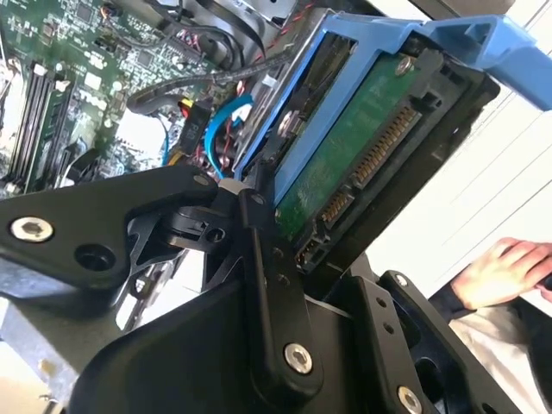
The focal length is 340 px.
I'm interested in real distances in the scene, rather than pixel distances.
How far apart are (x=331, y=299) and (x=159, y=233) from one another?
6.0cm

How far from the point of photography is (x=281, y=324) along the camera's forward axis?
0.071 m

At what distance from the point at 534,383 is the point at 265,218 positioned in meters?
0.794

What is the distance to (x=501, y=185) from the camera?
0.399 m

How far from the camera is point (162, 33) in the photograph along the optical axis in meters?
0.306

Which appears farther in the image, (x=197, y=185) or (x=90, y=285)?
(x=197, y=185)

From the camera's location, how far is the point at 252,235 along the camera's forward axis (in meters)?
0.094

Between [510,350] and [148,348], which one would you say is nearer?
[148,348]

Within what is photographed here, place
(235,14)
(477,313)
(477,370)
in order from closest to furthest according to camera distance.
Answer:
(477,370) < (235,14) < (477,313)

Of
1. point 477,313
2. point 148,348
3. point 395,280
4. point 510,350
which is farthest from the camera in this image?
point 477,313

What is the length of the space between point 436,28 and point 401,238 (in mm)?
383

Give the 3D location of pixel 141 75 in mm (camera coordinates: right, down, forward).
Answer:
(-128, -124, 324)

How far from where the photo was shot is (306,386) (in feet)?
0.201

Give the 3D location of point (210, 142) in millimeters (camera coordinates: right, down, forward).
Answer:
(-47, -46, 249)

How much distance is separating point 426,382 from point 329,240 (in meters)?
0.049

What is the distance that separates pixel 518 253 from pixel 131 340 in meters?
0.651

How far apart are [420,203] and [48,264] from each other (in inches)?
16.27

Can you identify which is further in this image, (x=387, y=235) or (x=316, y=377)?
(x=387, y=235)

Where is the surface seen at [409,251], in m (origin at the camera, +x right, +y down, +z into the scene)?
(0.178, 0.061, 0.452)

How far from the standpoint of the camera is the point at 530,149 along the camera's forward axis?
1.228 feet

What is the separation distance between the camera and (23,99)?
331 millimetres

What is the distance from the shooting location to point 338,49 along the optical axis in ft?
0.476

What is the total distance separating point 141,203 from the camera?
0.086 meters
